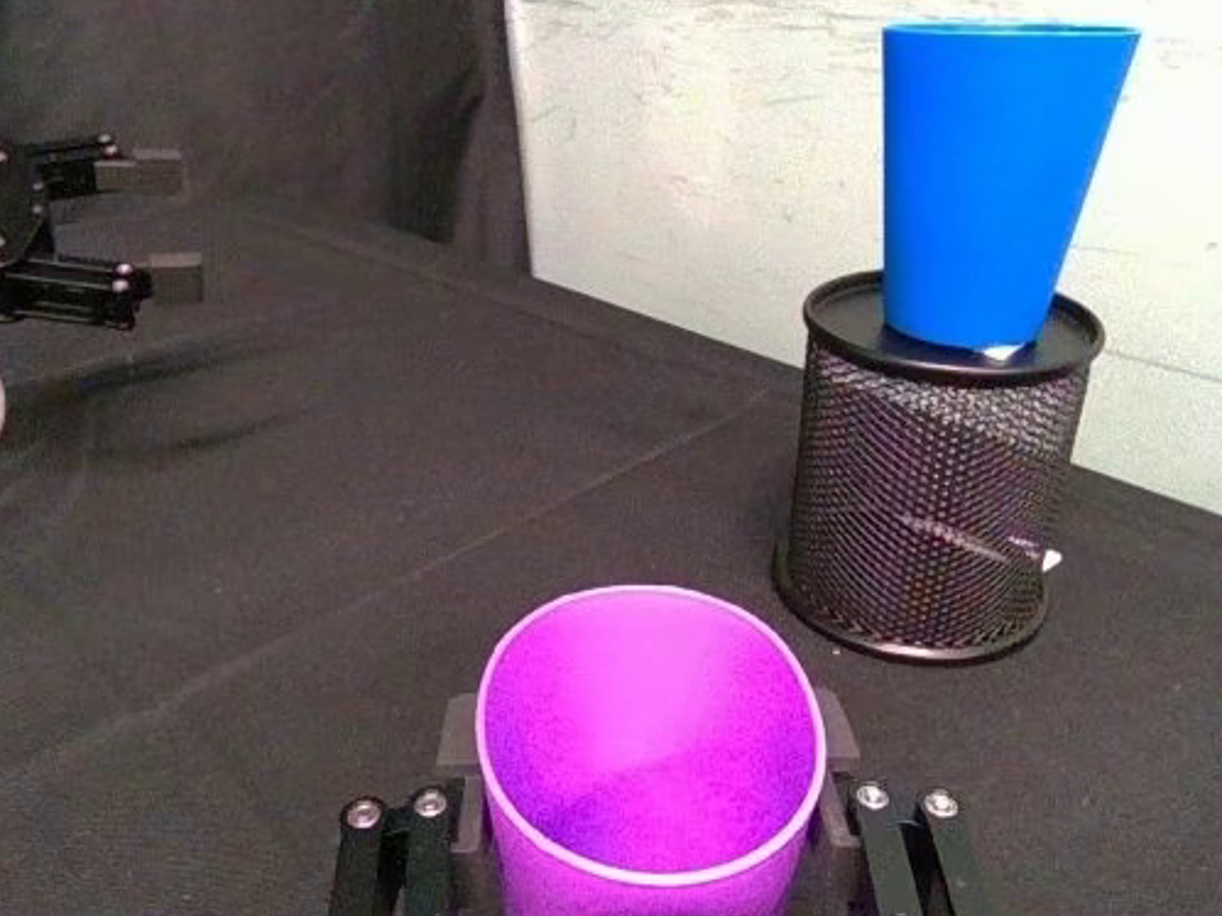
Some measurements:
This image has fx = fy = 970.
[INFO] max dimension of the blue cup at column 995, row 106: 0.086 metres
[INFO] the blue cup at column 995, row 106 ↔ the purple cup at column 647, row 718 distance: 0.170 metres
